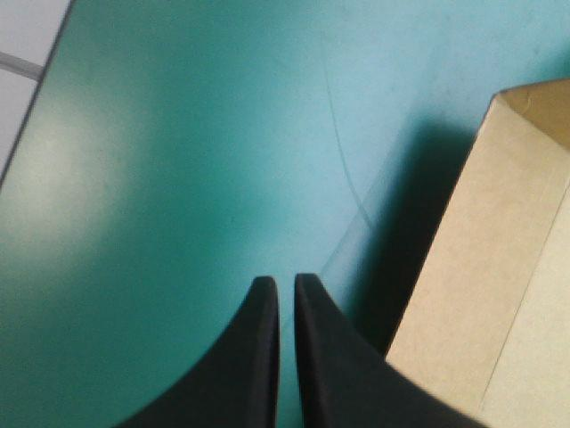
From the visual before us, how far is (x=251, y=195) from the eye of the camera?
9.97 inches

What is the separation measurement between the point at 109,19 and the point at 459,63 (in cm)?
20.3

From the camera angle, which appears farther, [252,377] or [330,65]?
[330,65]

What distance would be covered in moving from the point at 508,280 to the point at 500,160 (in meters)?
0.080

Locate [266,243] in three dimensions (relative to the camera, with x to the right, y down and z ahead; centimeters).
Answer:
(-0.9, 3.0, 25.7)

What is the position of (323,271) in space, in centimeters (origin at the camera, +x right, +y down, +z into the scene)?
(2.5, 4.8, 26.5)

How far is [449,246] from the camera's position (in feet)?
0.808

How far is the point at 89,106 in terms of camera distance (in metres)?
0.239

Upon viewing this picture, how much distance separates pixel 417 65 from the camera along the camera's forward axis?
0.267 metres

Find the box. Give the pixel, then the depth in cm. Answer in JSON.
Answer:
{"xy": [499, 268], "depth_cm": 27.4}

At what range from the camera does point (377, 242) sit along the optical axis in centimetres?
27.0

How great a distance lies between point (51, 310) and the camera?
23.8 cm

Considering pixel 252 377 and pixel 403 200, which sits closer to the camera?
pixel 252 377

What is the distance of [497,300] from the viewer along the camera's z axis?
11.00 inches

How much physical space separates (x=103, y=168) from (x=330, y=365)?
20.2 cm

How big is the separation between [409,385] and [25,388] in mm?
241

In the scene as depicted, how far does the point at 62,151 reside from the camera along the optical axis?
235mm
